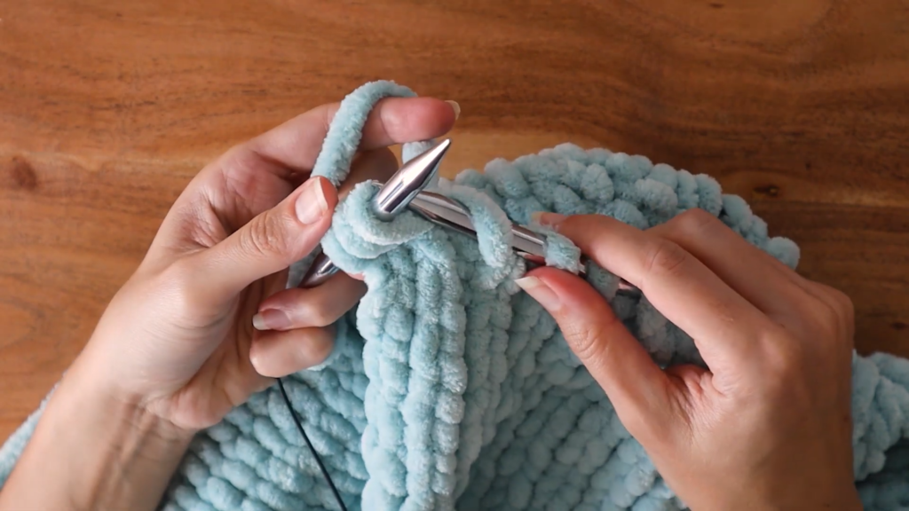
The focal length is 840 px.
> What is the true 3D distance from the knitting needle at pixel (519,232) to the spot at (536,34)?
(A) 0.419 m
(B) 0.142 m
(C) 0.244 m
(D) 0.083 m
B
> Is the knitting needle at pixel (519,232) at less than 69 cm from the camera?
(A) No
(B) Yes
B
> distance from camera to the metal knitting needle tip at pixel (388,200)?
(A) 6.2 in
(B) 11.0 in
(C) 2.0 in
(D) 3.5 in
B
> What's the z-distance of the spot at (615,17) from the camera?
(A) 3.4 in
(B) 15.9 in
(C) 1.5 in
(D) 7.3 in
B
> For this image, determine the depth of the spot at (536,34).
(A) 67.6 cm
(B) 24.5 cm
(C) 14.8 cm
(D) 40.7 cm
D
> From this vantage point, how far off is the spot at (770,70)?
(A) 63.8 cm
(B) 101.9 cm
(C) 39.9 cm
C
